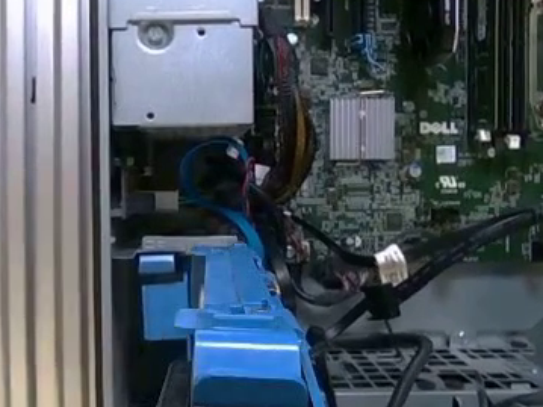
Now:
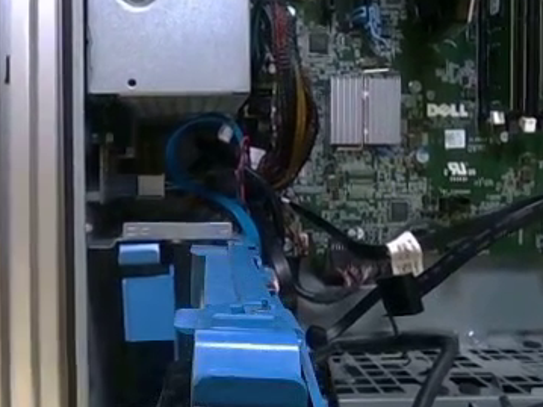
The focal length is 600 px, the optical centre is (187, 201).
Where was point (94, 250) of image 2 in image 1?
[117, 260]
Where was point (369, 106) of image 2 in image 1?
[366, 125]
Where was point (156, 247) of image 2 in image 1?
[171, 258]
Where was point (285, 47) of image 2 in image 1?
[286, 76]
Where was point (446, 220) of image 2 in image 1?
[438, 229]
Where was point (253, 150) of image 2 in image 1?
[258, 167]
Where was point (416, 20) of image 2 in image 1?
[409, 46]
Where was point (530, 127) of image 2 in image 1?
[514, 144]
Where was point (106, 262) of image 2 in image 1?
[127, 271]
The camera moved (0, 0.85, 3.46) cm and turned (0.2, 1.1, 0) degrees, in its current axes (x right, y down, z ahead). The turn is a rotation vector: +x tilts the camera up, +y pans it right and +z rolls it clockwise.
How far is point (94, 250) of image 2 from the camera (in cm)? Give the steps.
In image 1: (117, 260)
Lens distortion: small
Without the rotation = (117, 260) rotated by (-0.2, -1.1, 0) degrees = (105, 262)
Parallax in y = 262 - 250 = 12 px
Pixels from centre = 262 - 201 = 61 px
Depth = (focal length · move down - pixels from centre · move ahead) / parallax = (600 · 0.85 - 61 · 3.46) / 12 = (510 - 211.06) / 12 = 298.94 / 12 = 24.9 cm
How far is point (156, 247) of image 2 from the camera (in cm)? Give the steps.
In image 1: (171, 258)
Lens distortion: small
Without the rotation = (171, 258) rotated by (-0.2, -1.1, 0) degrees = (159, 260)
Parallax in y = 260 - 247 = 13 px
Pixels from centre = 260 - 201 = 59 px
Depth = (focal length · move down - pixels from centre · move ahead) / parallax = (600 · 0.85 - 59 · 3.46) / 13 = (510 - 204.14) / 13 = 305.86 / 13 = 23.5 cm
